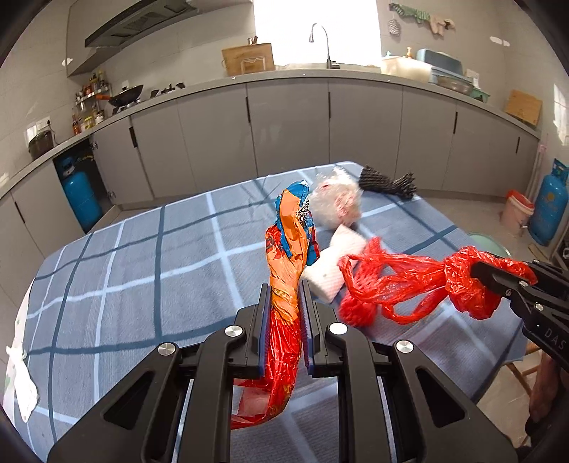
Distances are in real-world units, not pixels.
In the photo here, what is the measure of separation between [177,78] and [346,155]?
147.3 centimetres

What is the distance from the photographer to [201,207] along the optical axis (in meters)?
0.40

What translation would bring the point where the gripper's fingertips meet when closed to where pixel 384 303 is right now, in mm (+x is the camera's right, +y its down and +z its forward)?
(69, 12, 0)

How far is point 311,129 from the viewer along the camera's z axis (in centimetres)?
107.9

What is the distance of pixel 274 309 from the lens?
0.11 metres

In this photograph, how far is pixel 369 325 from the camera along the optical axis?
19.6 cm

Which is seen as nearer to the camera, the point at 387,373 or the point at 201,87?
the point at 387,373

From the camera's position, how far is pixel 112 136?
3.557ft

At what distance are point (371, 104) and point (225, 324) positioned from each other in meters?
1.20

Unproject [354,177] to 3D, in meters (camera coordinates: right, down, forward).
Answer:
(0.160, -0.124, 0.455)

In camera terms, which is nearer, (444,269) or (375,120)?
(444,269)

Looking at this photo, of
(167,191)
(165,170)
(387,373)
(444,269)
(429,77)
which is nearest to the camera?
(387,373)

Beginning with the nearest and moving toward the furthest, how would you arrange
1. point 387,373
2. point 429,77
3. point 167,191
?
point 387,373 < point 429,77 < point 167,191

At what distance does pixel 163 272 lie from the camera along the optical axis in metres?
0.28

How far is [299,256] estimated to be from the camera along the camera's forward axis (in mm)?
133

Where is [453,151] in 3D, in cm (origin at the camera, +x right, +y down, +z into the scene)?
(110.3, -52.8, 101.6)

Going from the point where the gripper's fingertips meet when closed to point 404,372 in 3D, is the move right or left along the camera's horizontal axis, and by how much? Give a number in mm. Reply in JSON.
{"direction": "right", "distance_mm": 39}

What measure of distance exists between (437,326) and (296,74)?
1142mm

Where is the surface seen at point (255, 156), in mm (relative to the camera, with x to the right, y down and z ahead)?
(-150, -442, 1200)

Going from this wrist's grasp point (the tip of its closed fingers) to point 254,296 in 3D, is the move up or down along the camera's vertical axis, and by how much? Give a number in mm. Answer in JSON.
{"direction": "down", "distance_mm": 36}

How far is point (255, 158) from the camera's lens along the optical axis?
1206 mm

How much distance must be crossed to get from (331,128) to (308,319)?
1.18m

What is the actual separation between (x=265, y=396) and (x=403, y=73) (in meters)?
1.38

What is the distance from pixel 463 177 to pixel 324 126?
41.66 inches

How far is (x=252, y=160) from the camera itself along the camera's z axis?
1217 mm

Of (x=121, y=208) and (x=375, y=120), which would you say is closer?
(x=375, y=120)

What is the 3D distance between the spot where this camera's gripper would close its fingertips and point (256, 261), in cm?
15.3
